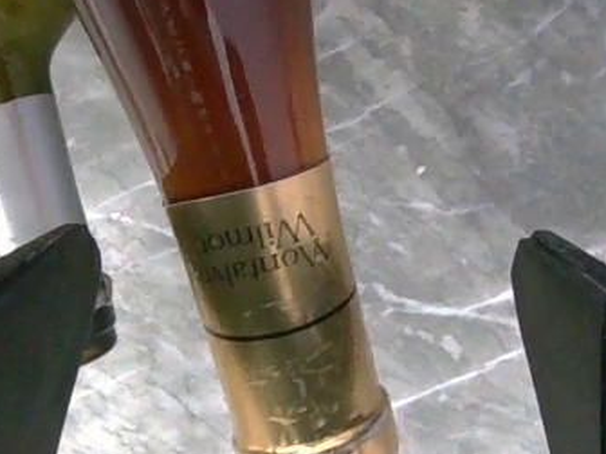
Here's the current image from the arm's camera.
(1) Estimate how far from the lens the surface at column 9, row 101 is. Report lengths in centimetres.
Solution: 19.4 cm
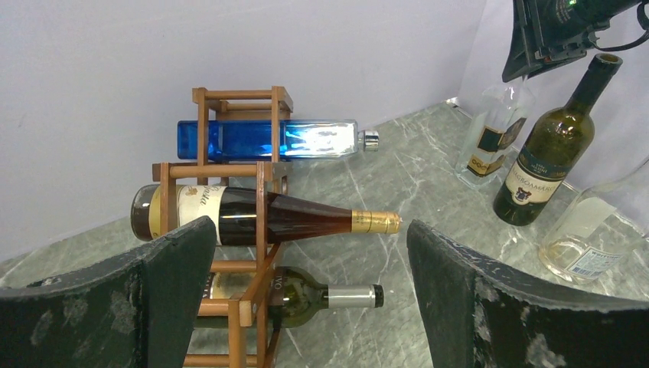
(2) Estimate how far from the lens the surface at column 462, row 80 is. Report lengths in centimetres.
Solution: 84.9 cm
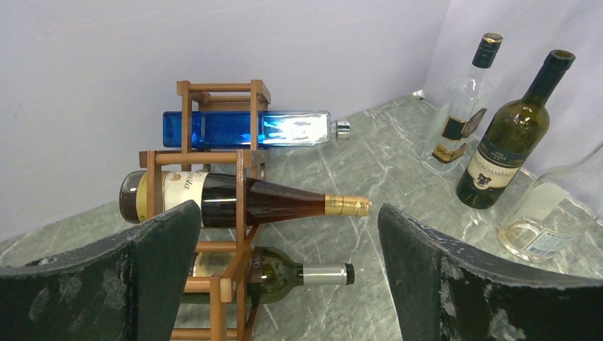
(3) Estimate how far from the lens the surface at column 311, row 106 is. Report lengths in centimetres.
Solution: 72.0 cm
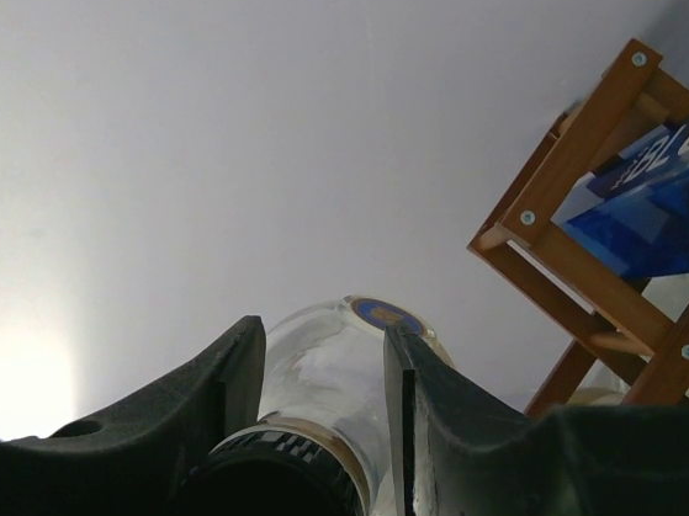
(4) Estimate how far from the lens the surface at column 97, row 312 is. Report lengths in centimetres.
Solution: 59.2 cm
